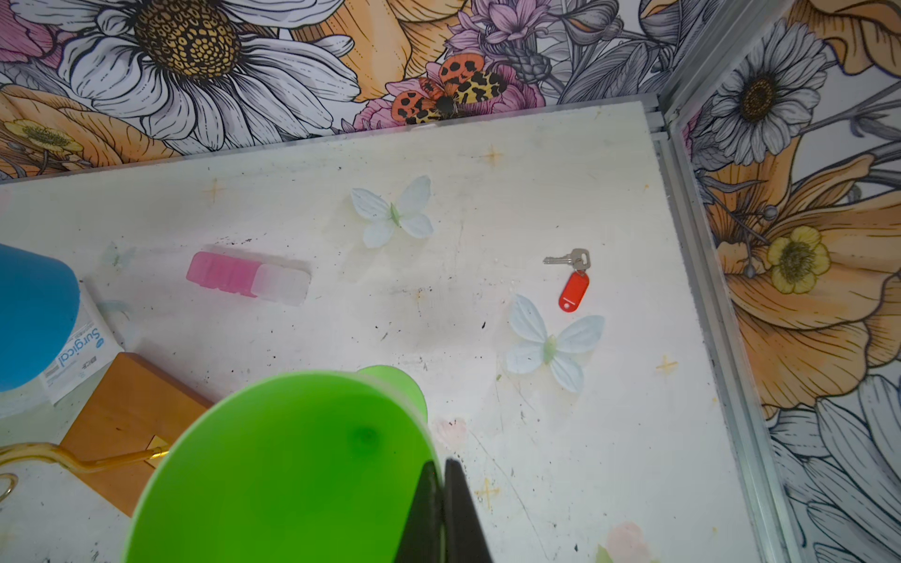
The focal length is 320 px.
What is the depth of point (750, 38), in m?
0.348
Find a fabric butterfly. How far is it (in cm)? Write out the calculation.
Pixel: (467, 87)
Endpoints: (392, 116), (483, 71)
Apparent size = √((483 - 392)² + (116 - 71)²) = 102 px
Actual size ≈ 13.3 cm
Depth = focal length × actual size / apparent size = 320 × 13.3 / 102 = 41.7 cm
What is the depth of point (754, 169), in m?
0.355
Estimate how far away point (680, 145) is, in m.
0.415
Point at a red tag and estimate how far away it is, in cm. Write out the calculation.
Pixel: (577, 286)
Endpoints: (564, 311), (584, 271)
Apparent size = √((584 - 564)² + (311 - 271)²) = 45 px
Actual size ≈ 4.9 cm
Depth = focal length × actual size / apparent size = 320 × 4.9 / 45 = 34.8 cm
